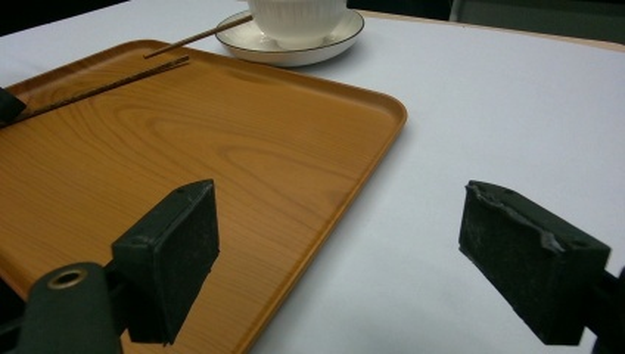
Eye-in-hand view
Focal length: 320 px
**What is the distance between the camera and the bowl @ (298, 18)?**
0.336 m

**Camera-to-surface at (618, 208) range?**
0.198 m

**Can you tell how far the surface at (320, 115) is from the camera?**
0.285 m

